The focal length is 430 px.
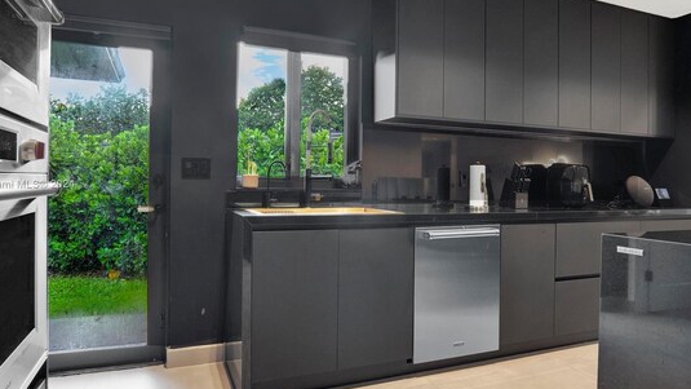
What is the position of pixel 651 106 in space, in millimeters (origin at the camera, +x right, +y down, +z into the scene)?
(2533, -732, 3718)

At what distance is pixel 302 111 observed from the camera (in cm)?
283

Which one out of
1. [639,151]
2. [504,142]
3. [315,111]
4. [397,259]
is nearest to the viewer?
[397,259]

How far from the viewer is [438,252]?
2378mm

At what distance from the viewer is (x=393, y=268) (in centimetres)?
228

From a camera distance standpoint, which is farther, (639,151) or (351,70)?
(639,151)

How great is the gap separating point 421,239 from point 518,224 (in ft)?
2.29

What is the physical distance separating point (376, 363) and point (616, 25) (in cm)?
321

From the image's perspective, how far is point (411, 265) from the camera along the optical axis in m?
2.32

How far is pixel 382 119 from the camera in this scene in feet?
9.17

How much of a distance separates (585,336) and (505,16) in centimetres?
221

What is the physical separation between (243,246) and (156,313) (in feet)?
2.91

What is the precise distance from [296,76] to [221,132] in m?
0.64

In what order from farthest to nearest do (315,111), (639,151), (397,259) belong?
(639,151) > (315,111) > (397,259)

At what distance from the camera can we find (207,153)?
8.15 ft

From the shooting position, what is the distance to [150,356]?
2.48m

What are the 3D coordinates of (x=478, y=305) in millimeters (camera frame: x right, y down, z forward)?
(749, 627, 2510)

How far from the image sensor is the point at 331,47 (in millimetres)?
2862

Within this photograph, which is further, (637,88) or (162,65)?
(637,88)

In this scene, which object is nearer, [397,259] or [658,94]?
[397,259]

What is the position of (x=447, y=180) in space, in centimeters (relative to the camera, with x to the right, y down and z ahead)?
(73, -10, 317)

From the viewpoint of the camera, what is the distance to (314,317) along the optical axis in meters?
2.10

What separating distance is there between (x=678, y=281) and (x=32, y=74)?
5.76ft
